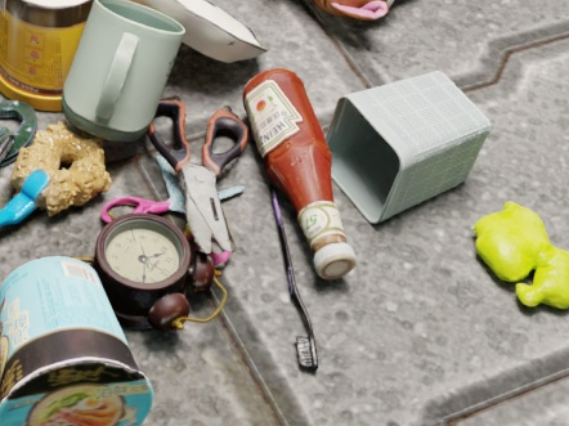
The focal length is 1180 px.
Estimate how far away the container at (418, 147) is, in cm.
103.2
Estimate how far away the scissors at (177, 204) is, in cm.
100.6
